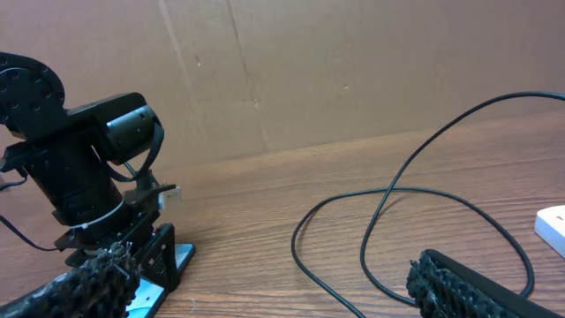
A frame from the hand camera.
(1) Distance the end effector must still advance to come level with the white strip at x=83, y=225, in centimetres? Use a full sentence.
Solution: To be level with the white strip at x=83, y=225, the gripper must still advance 16 cm.
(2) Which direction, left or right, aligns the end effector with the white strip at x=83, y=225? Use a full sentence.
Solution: To center on the white strip at x=83, y=225, the arm must translate left.
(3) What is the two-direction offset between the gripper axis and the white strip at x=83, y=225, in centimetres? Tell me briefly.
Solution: Move the gripper 20 cm left and 11 cm down.
